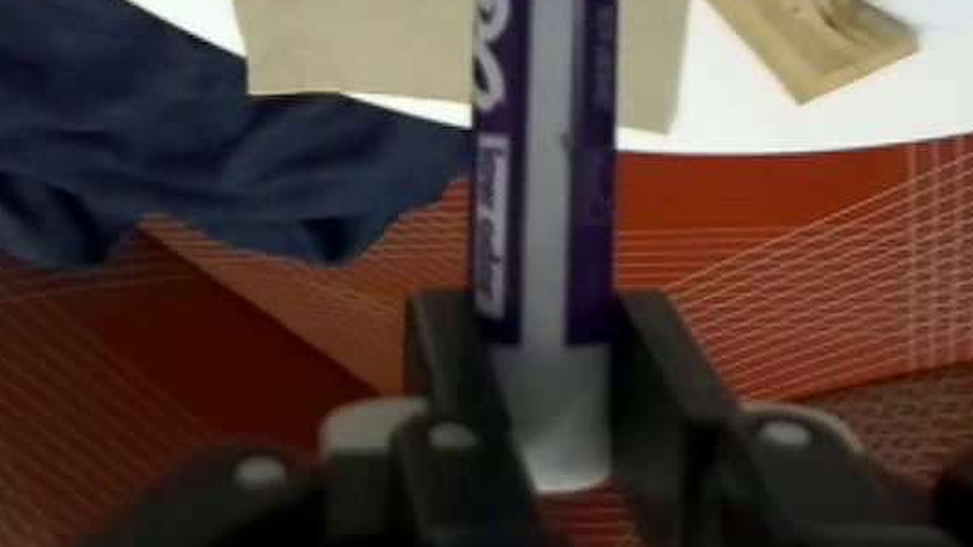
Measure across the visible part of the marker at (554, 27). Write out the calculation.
Physical span ≈ 1.7 cm
Edges: (477, 25), (616, 29)
Span in pixels = √((616 - 477)² + (29 - 25)²) = 139 px
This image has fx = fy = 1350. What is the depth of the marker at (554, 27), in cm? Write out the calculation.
Distance = focal length · physical span / span in pixels = 1350 · 1.7 / 139 = 16.5 cm
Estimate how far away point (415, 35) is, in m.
0.515
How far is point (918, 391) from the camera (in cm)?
106.2
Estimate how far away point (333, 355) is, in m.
1.293
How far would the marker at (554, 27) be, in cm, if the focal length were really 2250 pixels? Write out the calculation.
Distance = focal length · physical span / span in pixels = 2250 · 1.7 / 139 = 27.5 cm
